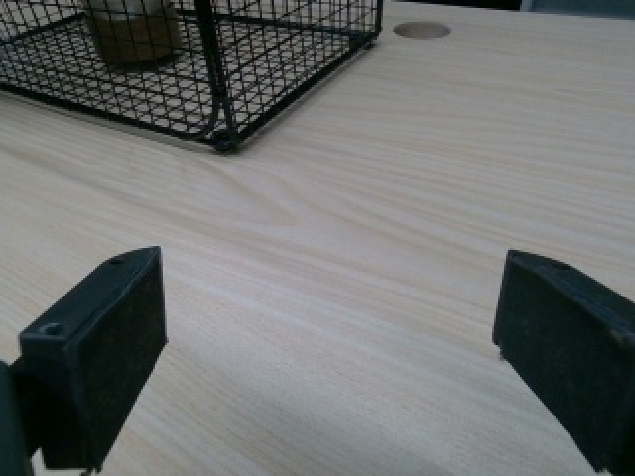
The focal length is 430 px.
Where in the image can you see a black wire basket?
(282, 60)

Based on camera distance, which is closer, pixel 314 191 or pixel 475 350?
pixel 475 350

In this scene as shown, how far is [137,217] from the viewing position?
7.87 inches

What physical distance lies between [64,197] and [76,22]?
327 millimetres

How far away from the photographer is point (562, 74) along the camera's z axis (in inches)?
11.83

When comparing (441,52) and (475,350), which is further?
(441,52)

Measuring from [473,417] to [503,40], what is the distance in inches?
12.68

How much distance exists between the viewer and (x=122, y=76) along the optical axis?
0.328m

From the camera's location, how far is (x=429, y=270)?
0.170 metres

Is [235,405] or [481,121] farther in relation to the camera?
[481,121]

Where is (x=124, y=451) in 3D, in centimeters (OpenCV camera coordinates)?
(-5.6, 6.2, 12.1)

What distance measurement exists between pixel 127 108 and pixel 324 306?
0.203m

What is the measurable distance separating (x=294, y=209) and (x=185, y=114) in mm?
111

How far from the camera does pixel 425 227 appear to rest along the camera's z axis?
18.9 cm

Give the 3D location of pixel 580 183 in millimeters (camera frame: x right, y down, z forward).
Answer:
(122, -25, 209)

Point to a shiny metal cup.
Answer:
(129,26)

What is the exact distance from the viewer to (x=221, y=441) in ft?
0.403

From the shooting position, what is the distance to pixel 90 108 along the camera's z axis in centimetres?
27.4

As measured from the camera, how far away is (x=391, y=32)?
1.237 ft
